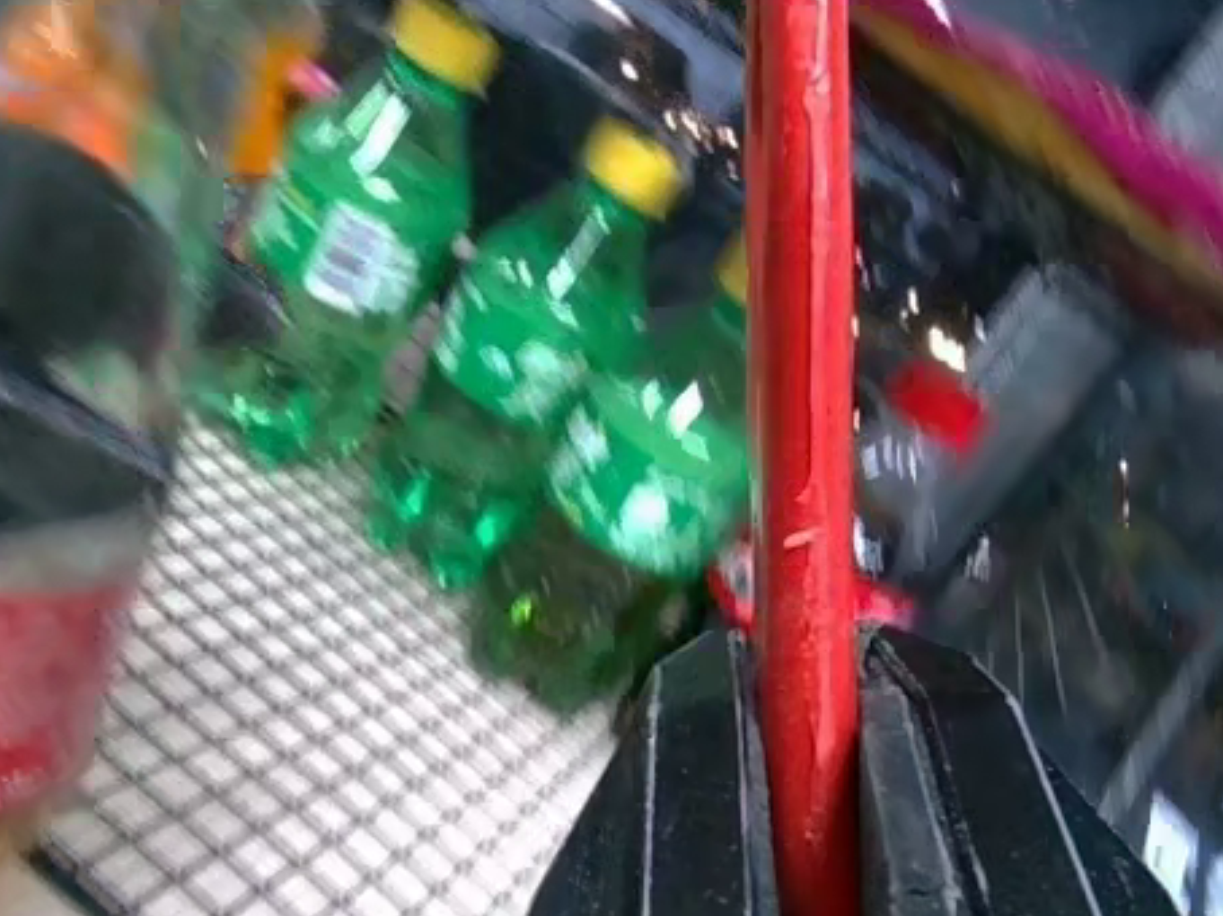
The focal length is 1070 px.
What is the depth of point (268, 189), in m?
0.33
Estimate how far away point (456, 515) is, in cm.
35.0
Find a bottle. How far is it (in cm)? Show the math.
Position in the image: (545, 311)
Edges: (386, 546), (661, 150)
Apparent size = √((661 - 386)² + (546 - 150)²) = 482 px
Physical size ≈ 15.7 cm
Distance from the camera = focal length × physical size / apparent size = 1070 × 15.7 / 482 = 34.9 cm
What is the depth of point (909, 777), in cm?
7.1
